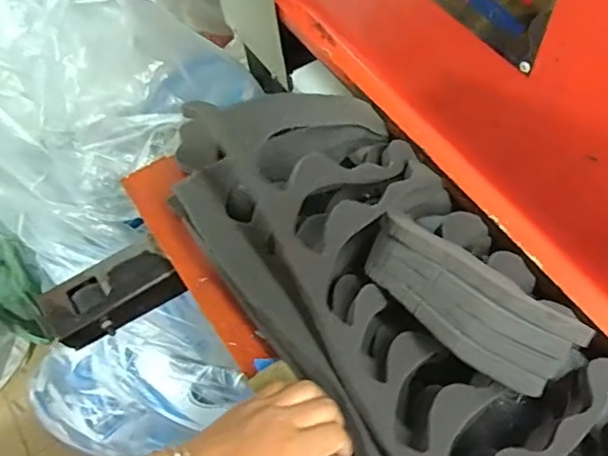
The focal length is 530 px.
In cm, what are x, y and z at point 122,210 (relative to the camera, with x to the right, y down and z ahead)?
(-24.7, -2.1, 77.4)

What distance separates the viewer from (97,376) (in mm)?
1069

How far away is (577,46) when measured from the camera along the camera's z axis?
1.114 feet

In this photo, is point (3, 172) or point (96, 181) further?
point (3, 172)

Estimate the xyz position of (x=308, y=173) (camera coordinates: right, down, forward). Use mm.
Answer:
(6, -45, 466)

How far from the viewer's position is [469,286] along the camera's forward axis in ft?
1.32

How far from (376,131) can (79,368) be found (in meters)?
0.84

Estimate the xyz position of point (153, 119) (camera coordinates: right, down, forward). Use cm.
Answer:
(-19.5, -14.0, 74.6)

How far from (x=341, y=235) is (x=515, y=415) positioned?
0.25m

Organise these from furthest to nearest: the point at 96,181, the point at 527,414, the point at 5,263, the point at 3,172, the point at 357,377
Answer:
the point at 5,263, the point at 3,172, the point at 96,181, the point at 527,414, the point at 357,377

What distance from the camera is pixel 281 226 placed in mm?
437

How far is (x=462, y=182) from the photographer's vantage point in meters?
0.52

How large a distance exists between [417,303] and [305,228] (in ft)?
0.47

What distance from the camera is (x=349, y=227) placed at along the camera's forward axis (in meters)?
0.46

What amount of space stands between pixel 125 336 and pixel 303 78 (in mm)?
553

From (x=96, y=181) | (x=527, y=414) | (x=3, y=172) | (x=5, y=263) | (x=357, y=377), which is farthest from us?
(x=5, y=263)

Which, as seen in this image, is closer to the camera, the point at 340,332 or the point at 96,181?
the point at 340,332

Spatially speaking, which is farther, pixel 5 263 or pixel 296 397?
pixel 5 263

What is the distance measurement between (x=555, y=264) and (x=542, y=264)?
1.1 cm

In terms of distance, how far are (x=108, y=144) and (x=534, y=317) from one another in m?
0.57

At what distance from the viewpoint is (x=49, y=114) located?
75.2 centimetres

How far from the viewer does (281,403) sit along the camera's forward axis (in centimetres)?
41.0

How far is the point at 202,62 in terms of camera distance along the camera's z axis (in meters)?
0.94
